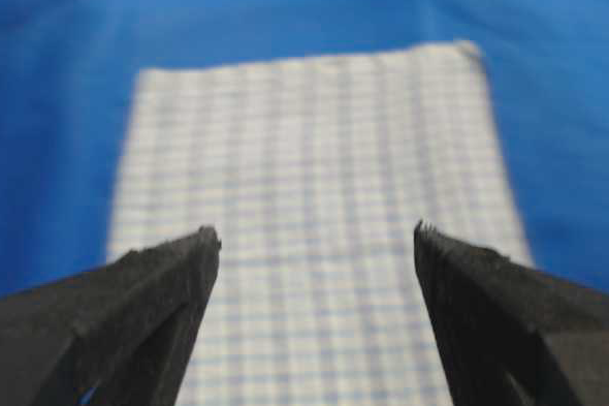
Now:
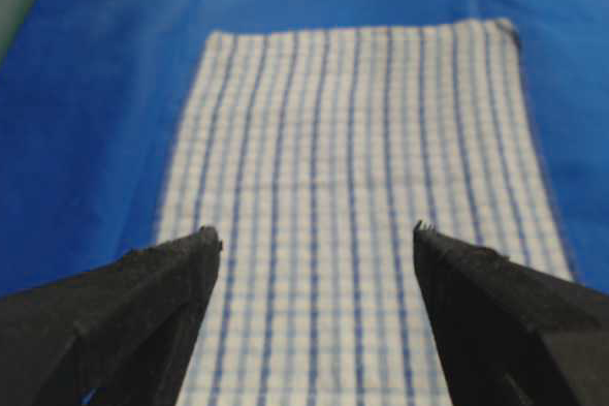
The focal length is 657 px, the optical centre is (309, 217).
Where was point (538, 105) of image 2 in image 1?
[510, 149]
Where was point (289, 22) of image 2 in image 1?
[233, 52]
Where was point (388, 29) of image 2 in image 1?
[341, 58]
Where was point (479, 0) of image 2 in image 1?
[438, 19]
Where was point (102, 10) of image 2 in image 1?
[21, 43]
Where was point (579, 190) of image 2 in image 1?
[559, 253]
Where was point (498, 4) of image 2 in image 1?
[460, 24]
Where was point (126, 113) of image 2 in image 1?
[55, 175]
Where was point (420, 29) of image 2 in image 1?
[377, 57]
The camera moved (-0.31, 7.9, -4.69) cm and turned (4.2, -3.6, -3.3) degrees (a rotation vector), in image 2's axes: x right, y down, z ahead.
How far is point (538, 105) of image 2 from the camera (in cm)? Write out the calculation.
Same point in image 1: (510, 149)
Lens distortion: small
Without the rotation = (510, 149) rotated by (-4.2, 3.6, 3.3) degrees = (557, 210)
Parallax in y = 210 - 105 = 105 px
Pixels from centre = 210 - 217 = -7 px
Depth = (focal length * move down - pixels from centre * move ahead) / parallax = (657 * 7.9 - (-7) * (-4.69)) / 105 = (5190.3 - 32.83) / 105 = 5157.47 / 105 = 49.1 cm
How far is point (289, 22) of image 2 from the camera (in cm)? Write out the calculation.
Same point in image 1: (233, 52)
Lens distortion: small
Without the rotation = (233, 52) rotated by (-4.2, 3.6, 3.3) degrees = (283, 100)
Parallax in y = 100 - 22 = 78 px
Pixels from centre = 100 - 217 = -117 px
Depth = (focal length * move down - pixels from centre * move ahead) / parallax = (657 * 7.9 - (-117) * (-4.69)) / 78 = (5190.3 - 548.73) / 78 = 4641.57 / 78 = 59.5 cm
